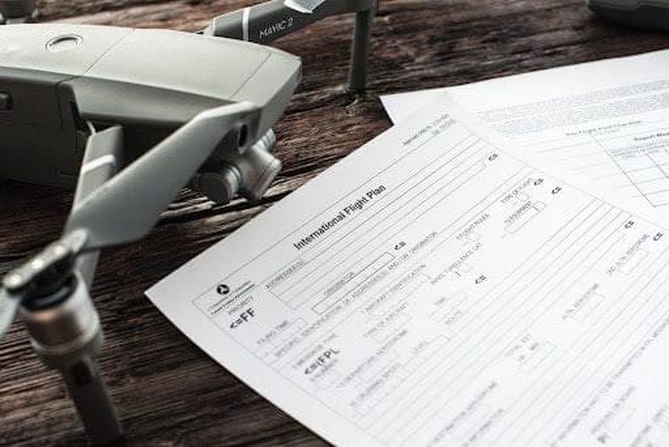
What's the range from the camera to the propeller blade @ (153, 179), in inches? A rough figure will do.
20 inches

